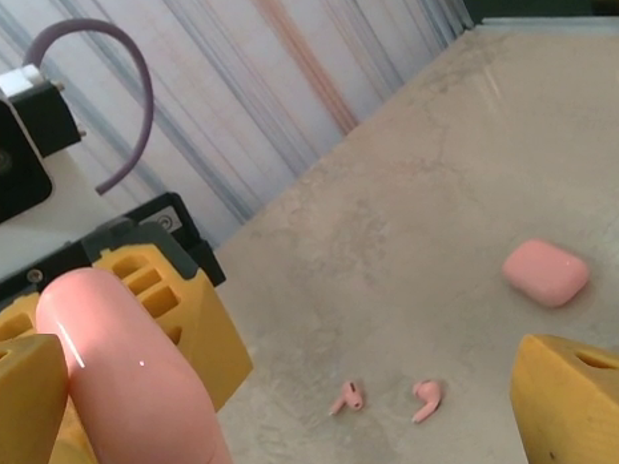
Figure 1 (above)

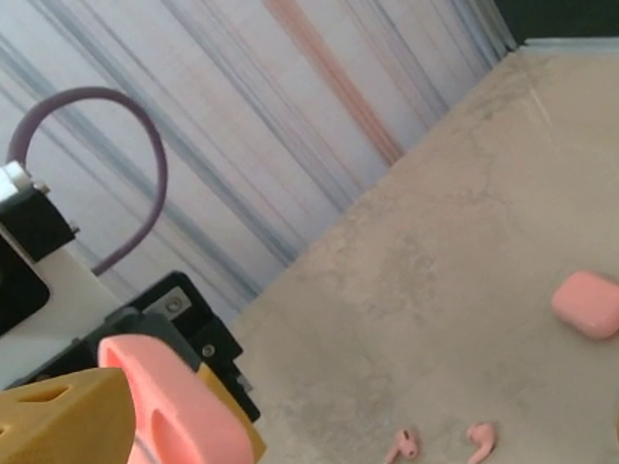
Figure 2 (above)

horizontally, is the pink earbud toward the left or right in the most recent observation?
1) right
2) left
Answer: 1
